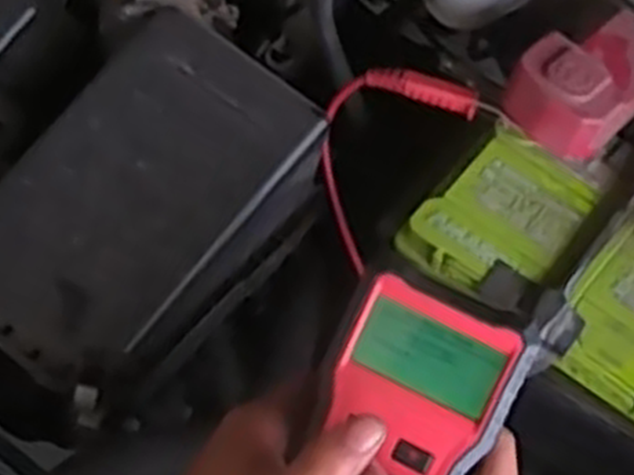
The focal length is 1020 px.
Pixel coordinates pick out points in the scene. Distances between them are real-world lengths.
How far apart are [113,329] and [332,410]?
0.148 metres

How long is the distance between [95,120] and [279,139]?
10.0cm

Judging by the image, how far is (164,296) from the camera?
53.6cm

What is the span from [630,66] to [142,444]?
1.188ft

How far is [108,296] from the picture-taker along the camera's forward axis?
53.4 centimetres

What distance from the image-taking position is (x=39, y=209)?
0.547m

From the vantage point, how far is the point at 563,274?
537mm

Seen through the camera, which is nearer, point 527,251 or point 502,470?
point 502,470

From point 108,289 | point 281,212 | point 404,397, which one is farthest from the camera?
point 281,212

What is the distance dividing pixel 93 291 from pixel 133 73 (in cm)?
12.1

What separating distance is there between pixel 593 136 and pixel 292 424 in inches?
8.68

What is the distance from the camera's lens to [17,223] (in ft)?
1.798

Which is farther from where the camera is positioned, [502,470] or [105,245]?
[105,245]

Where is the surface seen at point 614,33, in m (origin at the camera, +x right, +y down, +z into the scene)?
(0.163, -0.112, 0.558)

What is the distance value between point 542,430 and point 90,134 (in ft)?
1.056

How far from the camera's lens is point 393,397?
43.9 centimetres

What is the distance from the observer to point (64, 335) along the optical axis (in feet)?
1.758

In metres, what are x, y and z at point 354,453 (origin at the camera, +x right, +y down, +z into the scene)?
(0.016, 0.089, 0.413)

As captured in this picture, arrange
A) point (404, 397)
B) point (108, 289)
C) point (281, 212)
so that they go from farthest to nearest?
point (281, 212) > point (108, 289) > point (404, 397)

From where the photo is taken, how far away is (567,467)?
0.621 metres

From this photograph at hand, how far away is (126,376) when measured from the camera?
21.56 inches

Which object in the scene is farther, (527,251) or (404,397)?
(527,251)

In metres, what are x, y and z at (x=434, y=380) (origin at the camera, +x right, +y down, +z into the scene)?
(0.051, 0.062, 0.436)
